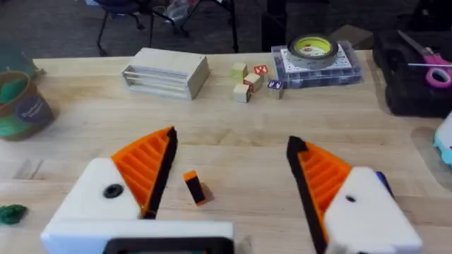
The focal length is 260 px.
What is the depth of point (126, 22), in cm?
284.9
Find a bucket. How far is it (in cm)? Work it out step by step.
Position in the image: (25, 112)
Opposite edges: (26, 75), (26, 137)
Span in pixels = 137 - 75 = 62 px
True span: about 13.6 cm
Depth = focal length * true span / span in pixels = 260 * 13.6 / 62 = 57.0 cm
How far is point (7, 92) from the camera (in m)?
0.538
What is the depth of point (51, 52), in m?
2.623
